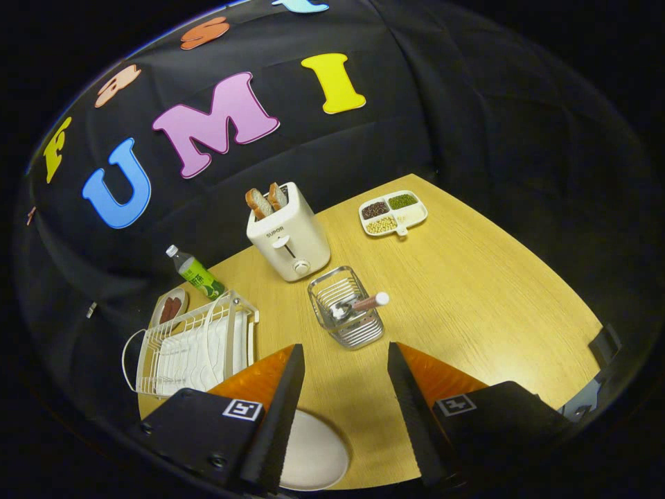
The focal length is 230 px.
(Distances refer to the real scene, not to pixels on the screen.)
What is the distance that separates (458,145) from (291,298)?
813mm

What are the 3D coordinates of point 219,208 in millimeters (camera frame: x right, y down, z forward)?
(-371, -157, 668)

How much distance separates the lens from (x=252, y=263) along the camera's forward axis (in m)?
0.619

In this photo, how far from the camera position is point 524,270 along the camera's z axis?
0.276 metres

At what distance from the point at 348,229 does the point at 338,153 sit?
1.113 ft

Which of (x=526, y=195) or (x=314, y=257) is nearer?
(x=314, y=257)

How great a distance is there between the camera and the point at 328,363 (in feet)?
0.995

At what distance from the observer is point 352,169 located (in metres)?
0.741

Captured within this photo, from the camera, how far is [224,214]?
0.684 m

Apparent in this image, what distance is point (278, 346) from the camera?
363mm

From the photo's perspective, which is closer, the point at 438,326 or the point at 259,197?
the point at 438,326

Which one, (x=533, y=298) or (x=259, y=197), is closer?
(x=533, y=298)

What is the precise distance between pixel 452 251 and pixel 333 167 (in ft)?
1.690

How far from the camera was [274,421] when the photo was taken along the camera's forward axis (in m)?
0.059

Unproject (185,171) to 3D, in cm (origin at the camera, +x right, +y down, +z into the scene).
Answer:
(-46.4, -28.3, 56.1)

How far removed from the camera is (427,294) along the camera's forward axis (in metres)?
0.332

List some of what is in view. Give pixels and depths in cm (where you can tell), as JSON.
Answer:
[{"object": "white plate", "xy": [314, 454]}, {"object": "white toaster", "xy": [288, 233], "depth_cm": 40.5}, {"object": "white wire dish rack", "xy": [196, 346]}, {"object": "small metal wire basket", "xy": [346, 308]}, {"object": "green bottle", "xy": [196, 272], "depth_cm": 47.7}, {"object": "wooden table", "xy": [485, 305], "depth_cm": 27.0}]

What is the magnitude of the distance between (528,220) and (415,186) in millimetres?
446
